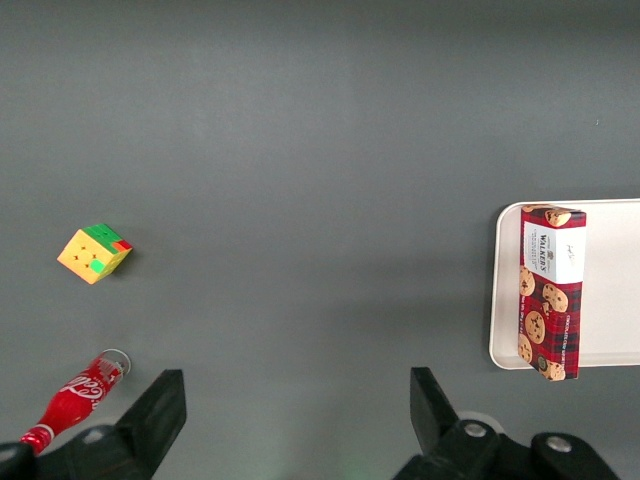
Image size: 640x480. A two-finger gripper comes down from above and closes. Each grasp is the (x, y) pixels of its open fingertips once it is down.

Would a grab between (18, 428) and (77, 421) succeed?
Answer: Yes

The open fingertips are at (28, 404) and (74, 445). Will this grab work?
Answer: Yes

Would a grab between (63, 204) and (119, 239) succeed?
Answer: No

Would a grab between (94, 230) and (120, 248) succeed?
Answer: No

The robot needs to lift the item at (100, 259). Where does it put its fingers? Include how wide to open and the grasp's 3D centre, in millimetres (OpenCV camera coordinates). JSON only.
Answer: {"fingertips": [[69, 238], [125, 266]], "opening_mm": 87, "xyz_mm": [-322, 10, 553]}

